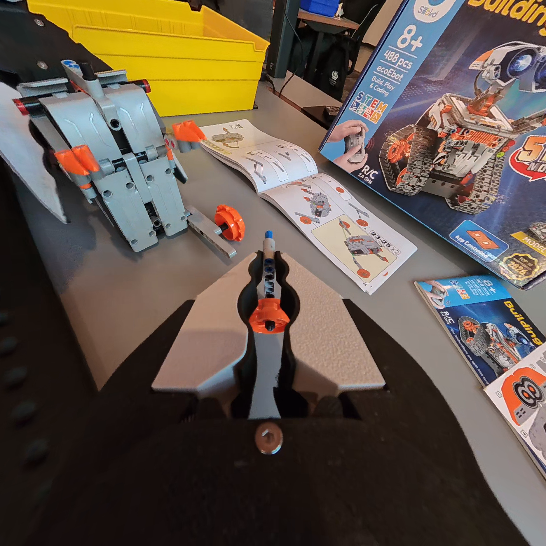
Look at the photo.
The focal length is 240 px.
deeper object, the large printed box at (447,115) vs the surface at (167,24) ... surface at (167,24)
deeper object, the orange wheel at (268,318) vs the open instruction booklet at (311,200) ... open instruction booklet
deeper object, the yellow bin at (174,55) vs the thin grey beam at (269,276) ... yellow bin
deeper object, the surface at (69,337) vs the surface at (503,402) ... surface at (503,402)
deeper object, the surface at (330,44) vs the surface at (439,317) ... surface at (330,44)
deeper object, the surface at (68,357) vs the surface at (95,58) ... surface at (95,58)
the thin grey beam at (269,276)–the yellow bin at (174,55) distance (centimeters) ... 37.5
